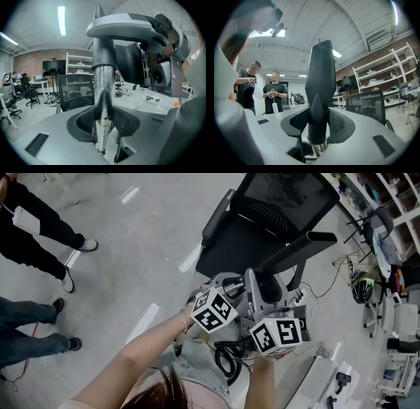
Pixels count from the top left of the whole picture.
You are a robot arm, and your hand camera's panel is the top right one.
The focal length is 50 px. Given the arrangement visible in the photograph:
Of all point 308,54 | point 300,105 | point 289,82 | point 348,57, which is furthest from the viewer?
point 289,82

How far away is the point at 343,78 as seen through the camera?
3247mm

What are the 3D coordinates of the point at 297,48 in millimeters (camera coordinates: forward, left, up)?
(1791, 892, 1584)

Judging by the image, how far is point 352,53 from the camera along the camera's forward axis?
2316mm

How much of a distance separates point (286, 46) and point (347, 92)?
4.068 meters

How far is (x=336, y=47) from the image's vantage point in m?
1.991

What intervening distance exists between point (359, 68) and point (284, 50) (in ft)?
11.331

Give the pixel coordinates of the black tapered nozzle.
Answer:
(318, 80)

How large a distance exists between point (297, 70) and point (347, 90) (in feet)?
12.527

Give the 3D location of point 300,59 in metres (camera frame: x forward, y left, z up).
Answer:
(2.576, 1.039, 1.404)

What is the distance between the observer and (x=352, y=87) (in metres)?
2.374

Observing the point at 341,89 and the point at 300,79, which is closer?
the point at 341,89

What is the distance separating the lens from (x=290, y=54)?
6.817ft

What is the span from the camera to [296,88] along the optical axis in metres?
5.496

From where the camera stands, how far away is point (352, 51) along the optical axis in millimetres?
2144

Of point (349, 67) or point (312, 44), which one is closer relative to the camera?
point (312, 44)

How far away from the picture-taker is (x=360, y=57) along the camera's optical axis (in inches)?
85.57

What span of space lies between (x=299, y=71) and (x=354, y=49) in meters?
4.173
